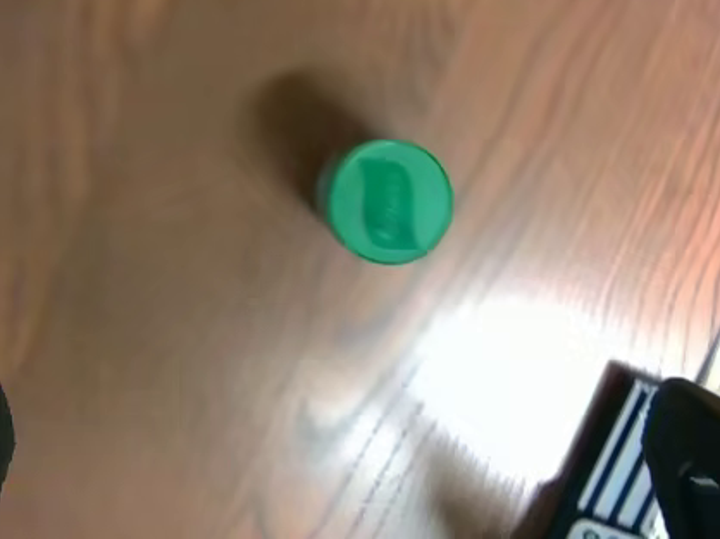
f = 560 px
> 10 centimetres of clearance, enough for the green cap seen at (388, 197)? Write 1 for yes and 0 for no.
1
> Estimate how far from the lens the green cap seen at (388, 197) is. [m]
0.287 metres
